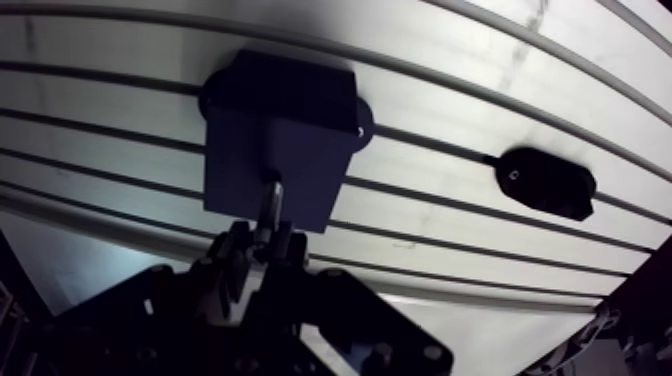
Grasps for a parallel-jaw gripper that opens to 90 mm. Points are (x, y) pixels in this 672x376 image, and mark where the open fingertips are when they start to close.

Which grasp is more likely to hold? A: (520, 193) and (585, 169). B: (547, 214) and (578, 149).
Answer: B

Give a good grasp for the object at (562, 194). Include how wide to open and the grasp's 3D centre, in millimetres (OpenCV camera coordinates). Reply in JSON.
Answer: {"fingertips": [[531, 212], [574, 145]], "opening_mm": 73, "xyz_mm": [178, -14, 272]}

